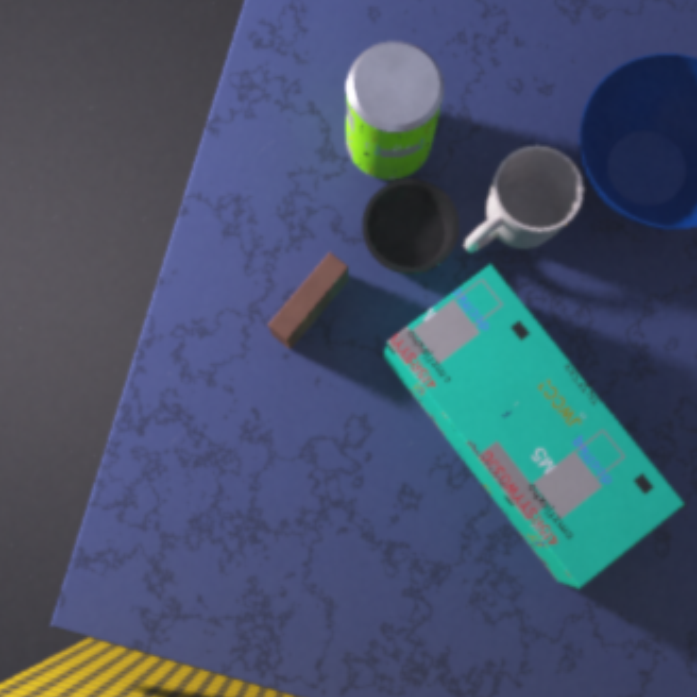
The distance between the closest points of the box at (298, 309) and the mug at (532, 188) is 9.7 cm.
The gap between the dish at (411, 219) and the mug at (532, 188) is 0.8 cm.
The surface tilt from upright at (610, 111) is 36 deg.
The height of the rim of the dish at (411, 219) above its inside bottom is 2.1 cm.
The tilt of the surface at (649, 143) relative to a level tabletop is 1 deg.
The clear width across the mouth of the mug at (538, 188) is 6.6 cm.
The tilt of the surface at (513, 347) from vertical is 90 deg.
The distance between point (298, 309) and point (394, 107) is 17.2 cm.
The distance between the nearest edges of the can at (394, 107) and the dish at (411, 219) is 0.8 cm.
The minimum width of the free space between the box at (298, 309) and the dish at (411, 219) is 2.6 cm.
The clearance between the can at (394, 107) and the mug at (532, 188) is 6.1 cm.
